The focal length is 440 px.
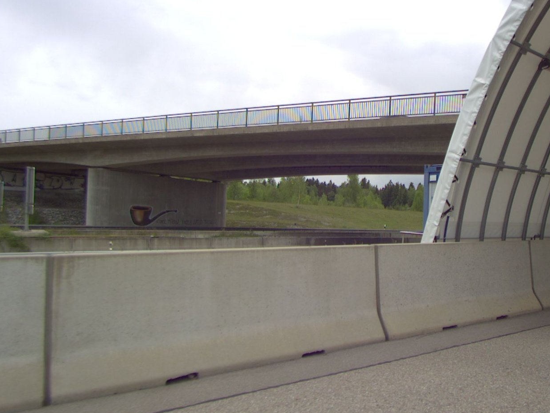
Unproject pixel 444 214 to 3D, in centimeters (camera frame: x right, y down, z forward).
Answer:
(279, 13, 692)

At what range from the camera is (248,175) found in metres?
45.0

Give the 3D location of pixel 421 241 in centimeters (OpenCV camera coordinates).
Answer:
(200, 46, 576)

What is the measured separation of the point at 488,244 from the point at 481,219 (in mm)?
1056

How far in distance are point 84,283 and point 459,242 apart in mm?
5833

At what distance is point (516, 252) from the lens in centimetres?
688

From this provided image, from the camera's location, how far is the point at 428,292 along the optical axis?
19.1 ft

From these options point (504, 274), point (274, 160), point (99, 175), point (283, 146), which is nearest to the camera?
point (504, 274)

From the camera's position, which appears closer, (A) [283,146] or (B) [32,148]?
(A) [283,146]

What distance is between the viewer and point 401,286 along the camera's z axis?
5597mm

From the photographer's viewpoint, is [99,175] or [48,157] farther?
[48,157]

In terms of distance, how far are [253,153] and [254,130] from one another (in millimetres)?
2878

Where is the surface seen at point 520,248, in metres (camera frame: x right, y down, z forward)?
(4.15, 0.68, 6.93)

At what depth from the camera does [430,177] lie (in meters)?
11.4

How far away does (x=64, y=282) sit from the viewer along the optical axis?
3.97m

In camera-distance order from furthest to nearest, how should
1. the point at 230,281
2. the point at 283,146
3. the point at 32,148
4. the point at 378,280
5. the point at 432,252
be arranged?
the point at 32,148, the point at 283,146, the point at 432,252, the point at 378,280, the point at 230,281

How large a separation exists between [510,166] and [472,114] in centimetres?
185

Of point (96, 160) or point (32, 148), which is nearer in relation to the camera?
point (96, 160)

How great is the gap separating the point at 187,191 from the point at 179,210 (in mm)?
1944

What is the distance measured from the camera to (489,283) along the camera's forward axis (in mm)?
6478

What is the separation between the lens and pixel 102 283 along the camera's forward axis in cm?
408

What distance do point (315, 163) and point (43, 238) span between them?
1921cm

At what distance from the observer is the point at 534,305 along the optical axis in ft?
22.1
